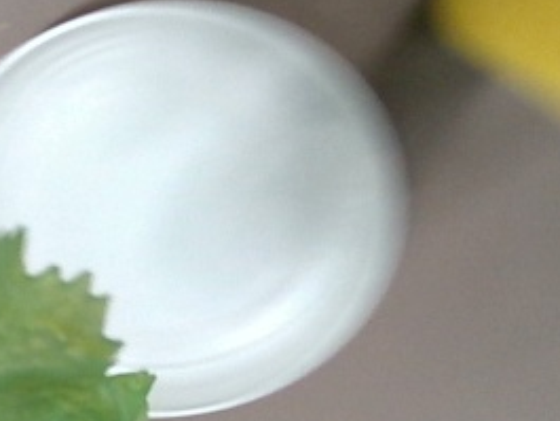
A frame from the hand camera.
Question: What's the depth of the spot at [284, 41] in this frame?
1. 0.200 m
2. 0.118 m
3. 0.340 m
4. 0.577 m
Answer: 3. 0.340 m

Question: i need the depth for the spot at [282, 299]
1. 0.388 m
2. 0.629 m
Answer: 1. 0.388 m

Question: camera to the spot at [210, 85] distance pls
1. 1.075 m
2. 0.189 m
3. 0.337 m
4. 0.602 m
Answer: 3. 0.337 m

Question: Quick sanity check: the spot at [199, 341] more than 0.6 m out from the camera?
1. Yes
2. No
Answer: 2. No

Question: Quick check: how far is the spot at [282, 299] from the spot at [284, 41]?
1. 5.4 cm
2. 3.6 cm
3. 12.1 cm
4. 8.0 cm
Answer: 3. 12.1 cm

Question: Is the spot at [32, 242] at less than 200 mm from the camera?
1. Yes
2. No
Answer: 2. No

